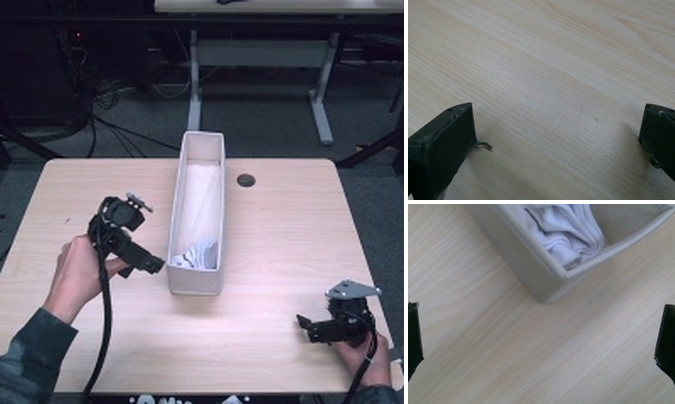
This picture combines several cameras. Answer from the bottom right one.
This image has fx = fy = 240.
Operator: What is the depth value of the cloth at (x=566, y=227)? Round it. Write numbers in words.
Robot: twenty-one centimetres
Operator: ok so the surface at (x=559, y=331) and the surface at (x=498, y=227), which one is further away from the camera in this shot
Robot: the surface at (x=559, y=331)
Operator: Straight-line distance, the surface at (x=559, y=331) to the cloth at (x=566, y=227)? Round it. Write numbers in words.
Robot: eleven centimetres
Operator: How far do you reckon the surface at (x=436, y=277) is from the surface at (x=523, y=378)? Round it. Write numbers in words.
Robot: fourteen centimetres
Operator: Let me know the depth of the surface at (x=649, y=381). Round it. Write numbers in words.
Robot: twenty-seven centimetres
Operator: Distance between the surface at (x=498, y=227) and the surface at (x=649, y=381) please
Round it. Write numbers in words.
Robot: twenty-two centimetres
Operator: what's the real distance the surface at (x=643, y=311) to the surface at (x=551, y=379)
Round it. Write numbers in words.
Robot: twelve centimetres
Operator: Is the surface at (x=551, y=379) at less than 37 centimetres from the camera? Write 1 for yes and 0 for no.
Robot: 1
